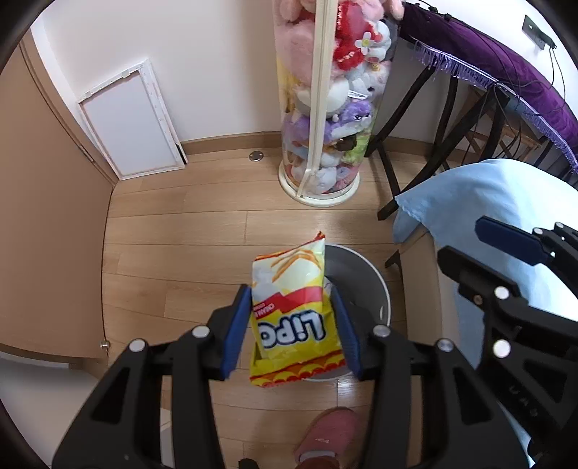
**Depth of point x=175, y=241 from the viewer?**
Roughly 68.9 cm

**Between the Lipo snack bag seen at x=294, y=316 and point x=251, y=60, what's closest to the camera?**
The Lipo snack bag seen at x=294, y=316

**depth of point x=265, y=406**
Roughly 47.6 cm

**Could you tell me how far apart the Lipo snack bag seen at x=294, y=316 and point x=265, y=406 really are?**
Roughly 57.6 cm

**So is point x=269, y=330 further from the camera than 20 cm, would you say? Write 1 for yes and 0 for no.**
0

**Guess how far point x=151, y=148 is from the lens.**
Roughly 73.1 cm

